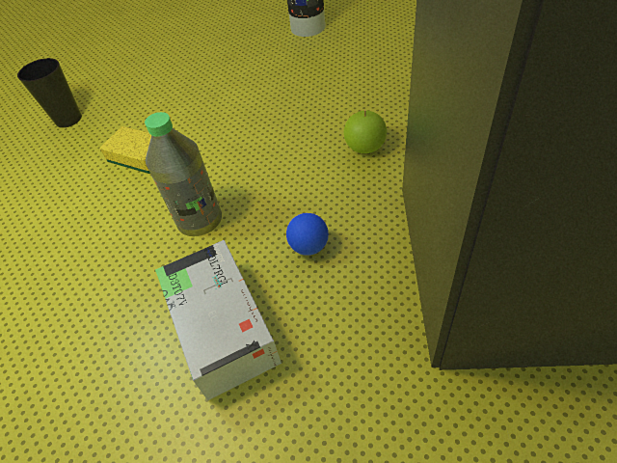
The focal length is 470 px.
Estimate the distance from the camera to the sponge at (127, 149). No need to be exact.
Around 78 cm.
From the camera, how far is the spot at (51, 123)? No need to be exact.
Around 90 cm.
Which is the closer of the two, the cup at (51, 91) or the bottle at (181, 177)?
The bottle is closer.
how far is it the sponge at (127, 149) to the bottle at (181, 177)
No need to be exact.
About 24 cm.
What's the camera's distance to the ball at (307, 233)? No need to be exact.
The camera is 61 cm from the ball at (307, 233).
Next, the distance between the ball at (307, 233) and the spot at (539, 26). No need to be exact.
Estimated: 41 cm.
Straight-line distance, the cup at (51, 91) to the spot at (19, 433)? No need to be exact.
That's roughly 57 cm.
